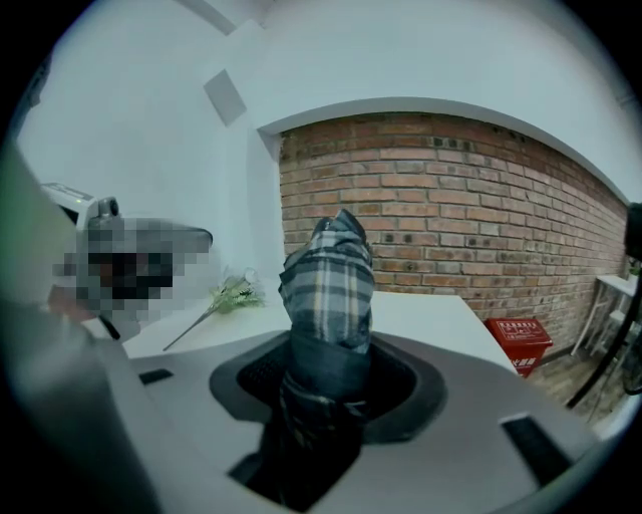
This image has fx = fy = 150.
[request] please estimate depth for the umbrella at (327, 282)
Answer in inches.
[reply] 3.4in
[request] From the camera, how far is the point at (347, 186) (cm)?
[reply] 61.6cm
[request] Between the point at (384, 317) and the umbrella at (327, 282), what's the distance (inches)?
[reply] 12.7in
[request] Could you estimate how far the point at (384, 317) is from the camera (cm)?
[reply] 34.1cm
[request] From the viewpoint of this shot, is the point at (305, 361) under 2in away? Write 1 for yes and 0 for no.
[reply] 0
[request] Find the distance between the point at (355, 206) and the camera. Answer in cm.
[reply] 62.4cm
